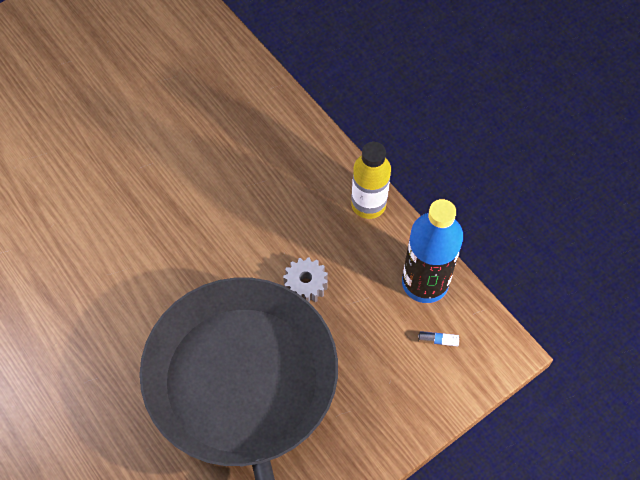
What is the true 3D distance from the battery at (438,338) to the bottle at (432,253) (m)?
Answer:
A string stretched from the battery at (438,338) to the bottle at (432,253) would measure 0.14 m.
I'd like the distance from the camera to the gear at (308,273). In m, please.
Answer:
The picture puts the gear at (308,273) at a depth of 1.23 m.
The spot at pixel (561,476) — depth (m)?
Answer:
The estimated depth of the spot at pixel (561,476) from the camera is 2.05 m.
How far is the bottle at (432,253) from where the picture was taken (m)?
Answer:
The range from the camera to the bottle at (432,253) is 1.11 m.
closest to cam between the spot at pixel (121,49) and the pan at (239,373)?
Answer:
Looking at the spot at pixel (121,49) and the pan at (239,373), what sits nearer the lens is the pan at (239,373).
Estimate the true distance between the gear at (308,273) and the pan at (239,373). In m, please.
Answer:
In the real scene, the gear at (308,273) and the pan at (239,373) are separated by 0.16 m, point to point.
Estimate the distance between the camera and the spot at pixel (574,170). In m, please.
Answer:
The distance from the camera to the spot at pixel (574,170) is 2.41 m.
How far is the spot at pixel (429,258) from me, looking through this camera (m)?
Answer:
Measured from the camera, the spot at pixel (429,258) is 1.12 m away.
